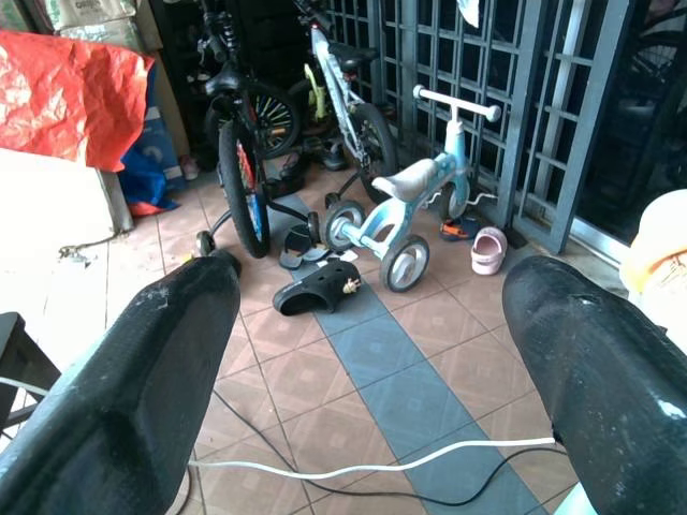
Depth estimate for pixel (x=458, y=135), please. It's roughly 1273 mm from the lens.
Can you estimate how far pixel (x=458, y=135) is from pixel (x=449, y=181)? ~151 mm
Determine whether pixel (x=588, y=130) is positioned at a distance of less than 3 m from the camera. yep
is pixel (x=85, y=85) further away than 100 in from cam nope
